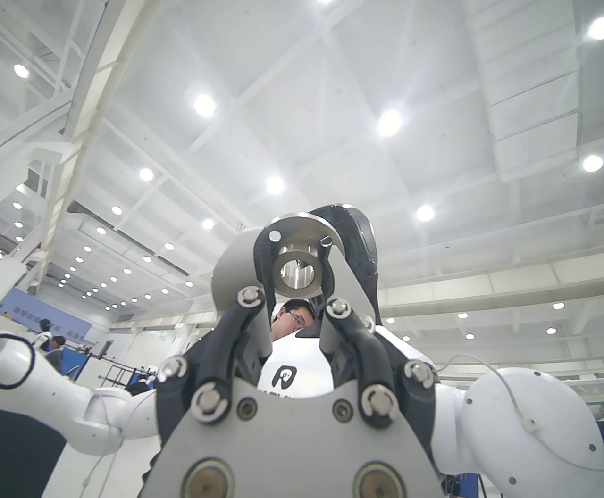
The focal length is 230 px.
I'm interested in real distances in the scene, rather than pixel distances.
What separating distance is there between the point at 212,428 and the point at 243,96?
9.774ft

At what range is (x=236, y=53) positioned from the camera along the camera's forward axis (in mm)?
2131

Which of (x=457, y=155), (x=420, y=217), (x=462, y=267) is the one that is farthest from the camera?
(x=462, y=267)

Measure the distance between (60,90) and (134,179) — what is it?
1.486 m

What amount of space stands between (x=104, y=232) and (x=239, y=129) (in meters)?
4.405

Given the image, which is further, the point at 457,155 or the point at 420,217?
the point at 420,217

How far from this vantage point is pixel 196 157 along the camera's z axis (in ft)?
10.322

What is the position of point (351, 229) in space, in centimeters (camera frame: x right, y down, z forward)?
(10.7, -4.2, 42.2)

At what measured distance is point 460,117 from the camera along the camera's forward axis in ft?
7.192

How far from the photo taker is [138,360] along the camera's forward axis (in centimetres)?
561.6

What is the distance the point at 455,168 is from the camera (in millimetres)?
2576

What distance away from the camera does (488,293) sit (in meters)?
3.330

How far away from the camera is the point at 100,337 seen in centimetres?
585.7

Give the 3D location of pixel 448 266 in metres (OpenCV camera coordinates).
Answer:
(2.599, 0.245, 3.727)

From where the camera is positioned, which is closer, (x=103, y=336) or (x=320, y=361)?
(x=320, y=361)

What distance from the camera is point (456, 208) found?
9.668ft

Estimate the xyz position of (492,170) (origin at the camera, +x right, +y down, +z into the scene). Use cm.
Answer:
(229.7, -95.3, 248.4)

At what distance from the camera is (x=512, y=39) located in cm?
158.8

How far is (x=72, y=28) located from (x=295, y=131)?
2.852m

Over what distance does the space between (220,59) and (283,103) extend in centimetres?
75.0

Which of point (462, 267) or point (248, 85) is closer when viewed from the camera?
point (248, 85)

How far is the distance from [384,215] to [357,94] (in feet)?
5.407

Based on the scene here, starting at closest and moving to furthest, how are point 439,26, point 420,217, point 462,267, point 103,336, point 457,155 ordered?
point 439,26 < point 457,155 < point 420,217 < point 462,267 < point 103,336
